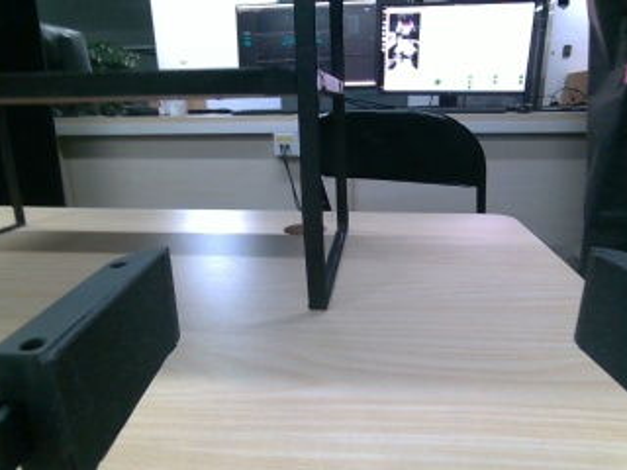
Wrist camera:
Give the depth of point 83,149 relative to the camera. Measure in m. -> 1.76 metres
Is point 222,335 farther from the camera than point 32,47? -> no
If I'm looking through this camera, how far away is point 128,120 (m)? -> 1.69 metres
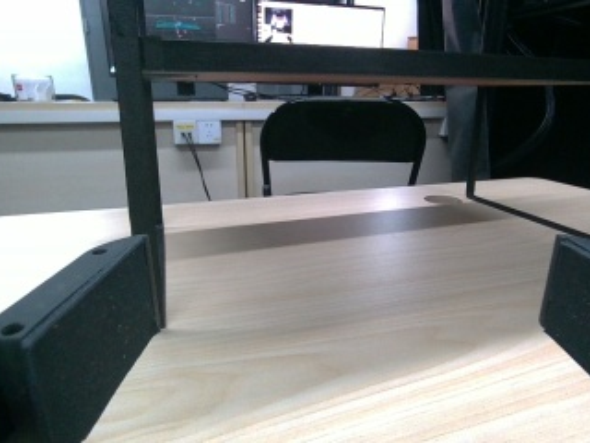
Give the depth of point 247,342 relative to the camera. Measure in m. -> 0.24 metres
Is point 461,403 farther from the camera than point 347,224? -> no
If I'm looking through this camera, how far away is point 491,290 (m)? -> 0.30 metres
